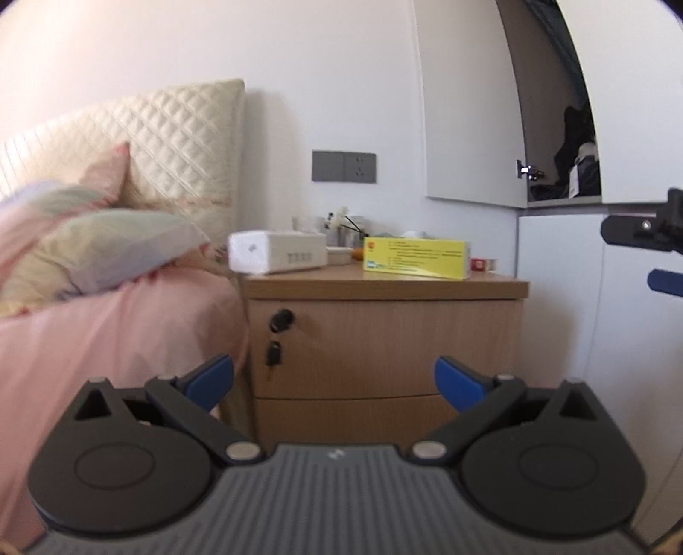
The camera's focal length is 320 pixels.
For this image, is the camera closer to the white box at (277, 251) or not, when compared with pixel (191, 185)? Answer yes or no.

Yes

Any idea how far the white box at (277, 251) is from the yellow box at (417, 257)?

Around 20 cm

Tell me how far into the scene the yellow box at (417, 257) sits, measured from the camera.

Around 45 cm

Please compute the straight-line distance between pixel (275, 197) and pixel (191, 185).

Around 24 cm

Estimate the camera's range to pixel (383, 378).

Around 42 cm

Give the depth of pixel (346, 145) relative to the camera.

Around 81 cm

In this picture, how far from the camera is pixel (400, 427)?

Around 44 cm

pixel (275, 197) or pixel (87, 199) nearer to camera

Pixel (87, 199)

